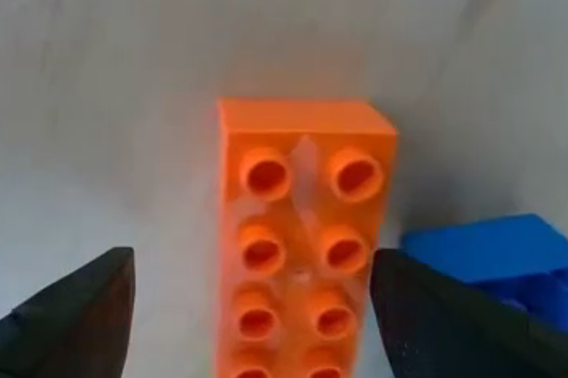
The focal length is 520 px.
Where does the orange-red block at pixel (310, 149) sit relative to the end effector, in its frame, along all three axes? right 0.7 centimetres; up 2.9 centimetres; back 0.6 centimetres
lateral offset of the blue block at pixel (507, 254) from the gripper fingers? right 5.4 centimetres
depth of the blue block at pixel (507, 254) 11.3 centimetres
